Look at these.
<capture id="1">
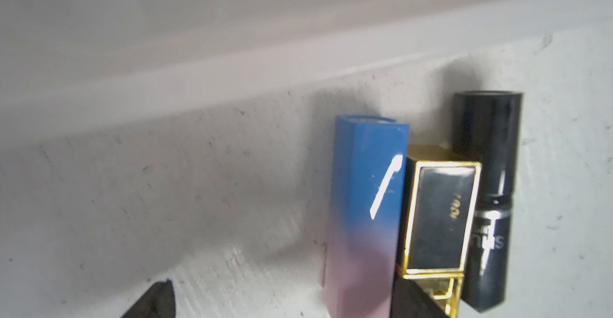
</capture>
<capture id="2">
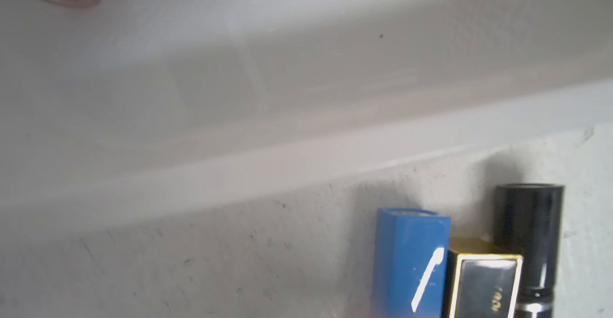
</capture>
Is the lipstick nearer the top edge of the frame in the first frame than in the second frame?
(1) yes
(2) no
(1) yes
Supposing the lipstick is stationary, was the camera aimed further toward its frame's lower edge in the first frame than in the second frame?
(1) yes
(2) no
(1) yes
